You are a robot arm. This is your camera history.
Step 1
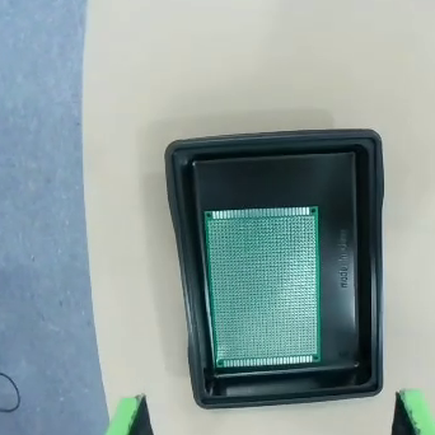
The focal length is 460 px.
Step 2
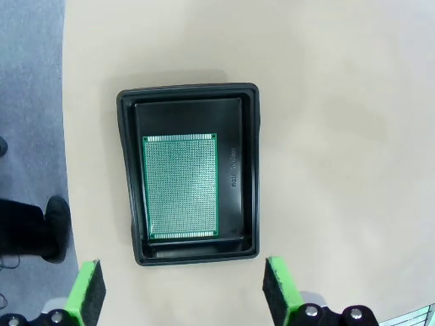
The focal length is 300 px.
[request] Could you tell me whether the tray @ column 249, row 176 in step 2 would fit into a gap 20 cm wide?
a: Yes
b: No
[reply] a
